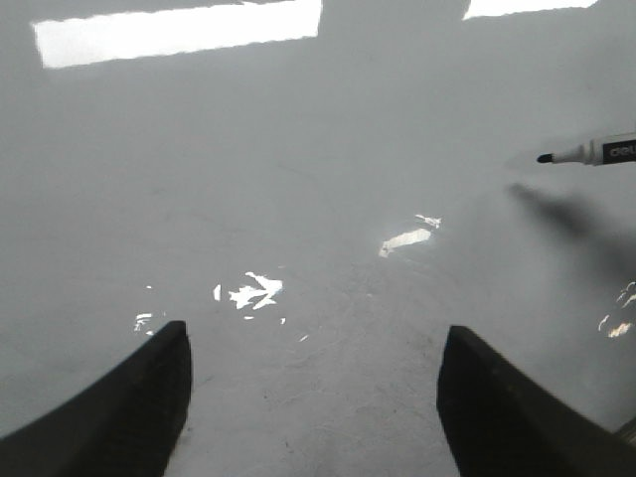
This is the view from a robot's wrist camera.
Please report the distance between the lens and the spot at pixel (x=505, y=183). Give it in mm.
285mm
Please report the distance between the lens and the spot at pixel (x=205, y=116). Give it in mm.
216mm
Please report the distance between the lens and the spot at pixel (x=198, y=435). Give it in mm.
199mm
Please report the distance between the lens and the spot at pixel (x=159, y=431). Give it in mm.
91mm
